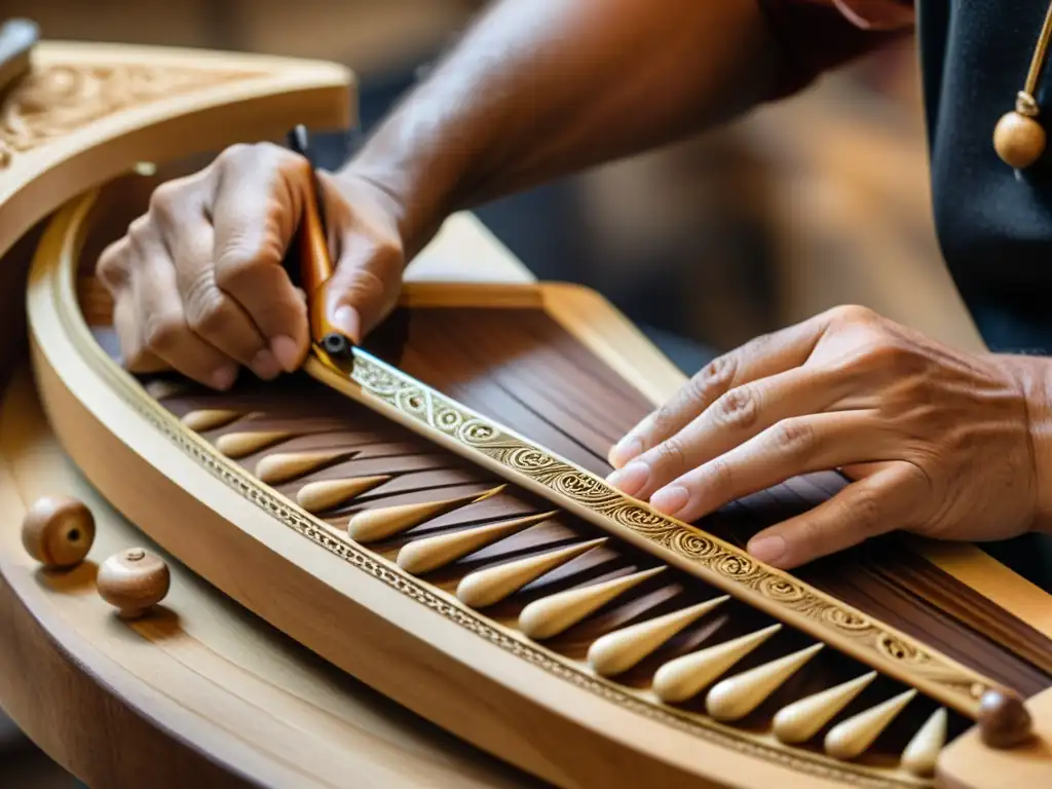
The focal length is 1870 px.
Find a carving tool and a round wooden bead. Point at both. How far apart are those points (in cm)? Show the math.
Carving tool: at (317, 267), depth ~ 66.4 cm
Round wooden bead: at (58, 531), depth ~ 59.0 cm
Offset across the image ~ 11.5 cm
Depth offset = 66.4 - 59.0 = 7.4 cm
Straight-line distance = sqrt(offset across the image**2 + depth offset**2) = sqrt(11.5**2 + 7.4**2) = 13.7 cm
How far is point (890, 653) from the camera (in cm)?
51.4
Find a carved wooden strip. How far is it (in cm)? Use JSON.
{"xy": [659, 532], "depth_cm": 55.4}
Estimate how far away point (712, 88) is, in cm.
81.9
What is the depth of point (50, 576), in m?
0.596
